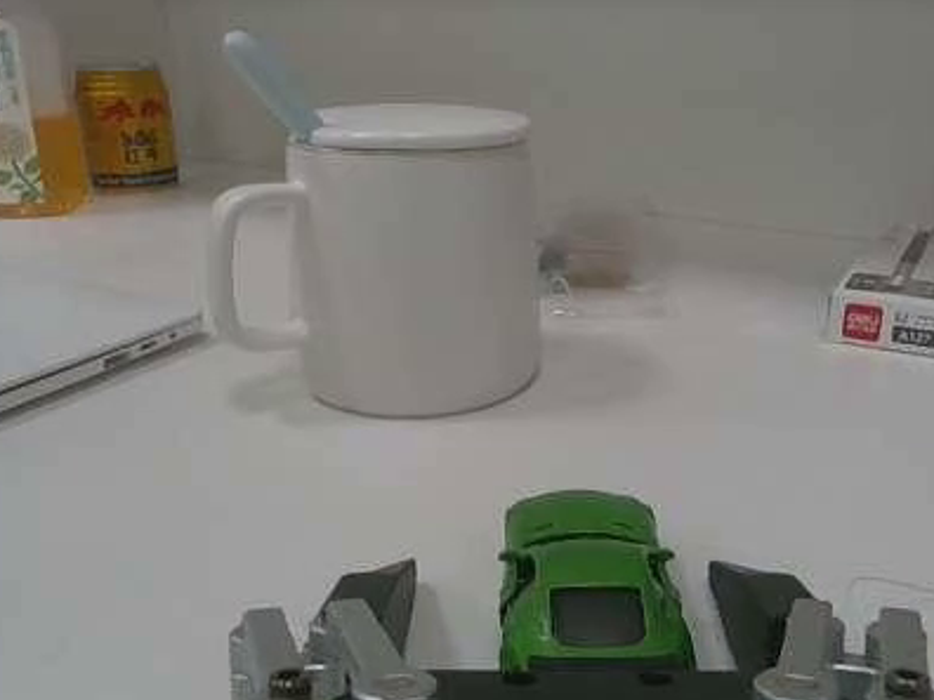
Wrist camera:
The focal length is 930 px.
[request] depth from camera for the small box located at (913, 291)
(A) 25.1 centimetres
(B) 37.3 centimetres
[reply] B
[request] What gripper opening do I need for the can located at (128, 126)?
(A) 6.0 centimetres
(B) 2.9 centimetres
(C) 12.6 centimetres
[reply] A
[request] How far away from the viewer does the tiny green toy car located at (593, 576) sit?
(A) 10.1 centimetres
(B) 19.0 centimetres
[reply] B
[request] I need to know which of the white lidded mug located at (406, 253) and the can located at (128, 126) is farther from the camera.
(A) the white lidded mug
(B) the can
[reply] B
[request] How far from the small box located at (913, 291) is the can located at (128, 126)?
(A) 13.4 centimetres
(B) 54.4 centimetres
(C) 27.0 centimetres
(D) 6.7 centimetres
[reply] B
